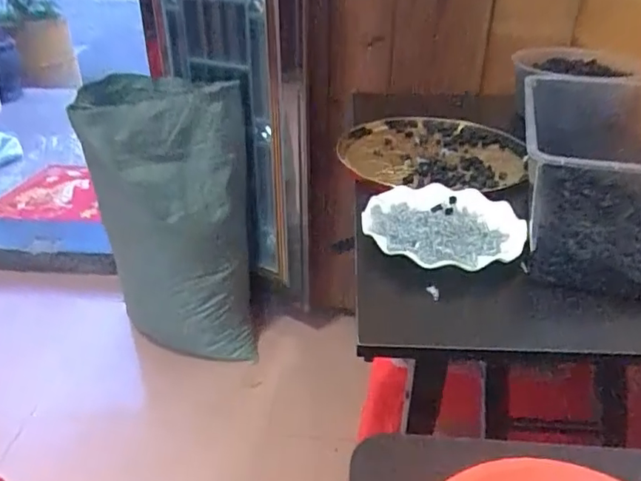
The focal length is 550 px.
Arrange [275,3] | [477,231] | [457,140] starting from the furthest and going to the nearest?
1. [275,3]
2. [457,140]
3. [477,231]

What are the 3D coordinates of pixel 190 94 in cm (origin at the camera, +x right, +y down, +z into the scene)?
(-31.4, -35.3, 133.5)

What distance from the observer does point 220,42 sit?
1.379 m

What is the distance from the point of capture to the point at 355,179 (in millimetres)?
835

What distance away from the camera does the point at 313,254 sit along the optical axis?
1.653 meters

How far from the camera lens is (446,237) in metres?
0.617

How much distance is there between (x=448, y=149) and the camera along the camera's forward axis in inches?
34.71

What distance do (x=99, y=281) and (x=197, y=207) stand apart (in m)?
0.609

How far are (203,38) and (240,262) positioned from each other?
0.608 m

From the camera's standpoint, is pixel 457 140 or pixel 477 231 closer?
pixel 477 231

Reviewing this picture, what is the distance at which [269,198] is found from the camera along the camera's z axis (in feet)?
4.948

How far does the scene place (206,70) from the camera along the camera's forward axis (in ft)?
4.701

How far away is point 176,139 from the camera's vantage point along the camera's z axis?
4.563 ft

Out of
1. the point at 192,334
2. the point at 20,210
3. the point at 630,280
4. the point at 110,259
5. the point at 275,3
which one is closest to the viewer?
the point at 630,280

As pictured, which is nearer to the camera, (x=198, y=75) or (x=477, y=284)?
(x=477, y=284)

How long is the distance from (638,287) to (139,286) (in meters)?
1.266

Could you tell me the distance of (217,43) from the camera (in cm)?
138.1

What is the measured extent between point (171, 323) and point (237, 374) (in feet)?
0.769

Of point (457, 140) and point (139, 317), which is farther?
point (139, 317)

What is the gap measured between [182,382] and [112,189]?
0.626 m

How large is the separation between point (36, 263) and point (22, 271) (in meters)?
0.066

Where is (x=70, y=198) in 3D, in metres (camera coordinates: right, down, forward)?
(-1.092, -0.183, 2.417)

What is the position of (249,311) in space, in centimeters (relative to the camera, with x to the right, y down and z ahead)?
(-21.3, 21.1, 164.8)
